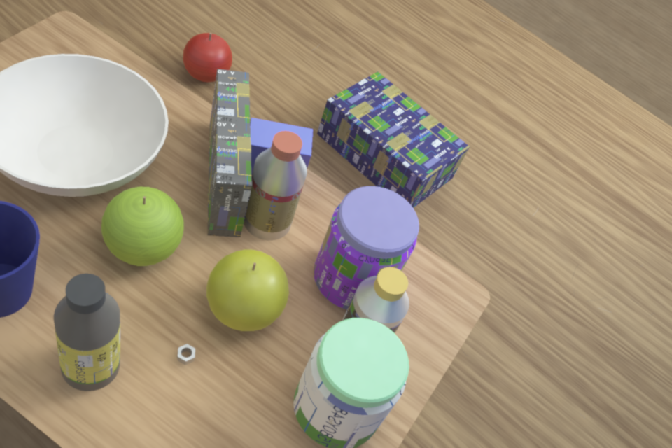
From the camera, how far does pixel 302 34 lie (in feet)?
3.433

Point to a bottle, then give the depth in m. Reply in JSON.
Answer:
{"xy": [87, 334], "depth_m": 0.589}

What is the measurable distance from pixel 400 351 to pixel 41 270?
36.7 cm

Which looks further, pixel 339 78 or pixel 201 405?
pixel 339 78

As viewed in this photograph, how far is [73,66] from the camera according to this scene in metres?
0.840

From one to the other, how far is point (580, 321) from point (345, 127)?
359mm

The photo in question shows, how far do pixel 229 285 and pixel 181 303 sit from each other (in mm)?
81

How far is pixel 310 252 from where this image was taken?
81.6 centimetres

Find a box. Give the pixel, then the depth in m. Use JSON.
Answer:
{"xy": [391, 138], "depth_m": 0.868}

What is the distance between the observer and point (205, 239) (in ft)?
2.603

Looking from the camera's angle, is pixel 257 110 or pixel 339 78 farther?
pixel 339 78

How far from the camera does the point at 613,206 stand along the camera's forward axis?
980 mm

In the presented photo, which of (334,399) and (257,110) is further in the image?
(257,110)

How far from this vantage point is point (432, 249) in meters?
0.861

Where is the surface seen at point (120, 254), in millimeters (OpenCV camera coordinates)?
(-211, 30, 716)

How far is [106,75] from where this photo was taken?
84.8 centimetres

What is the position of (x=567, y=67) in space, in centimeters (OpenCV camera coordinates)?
(36.5, -24.7, 114.9)

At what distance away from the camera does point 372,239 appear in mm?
699

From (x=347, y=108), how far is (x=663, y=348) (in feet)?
1.533
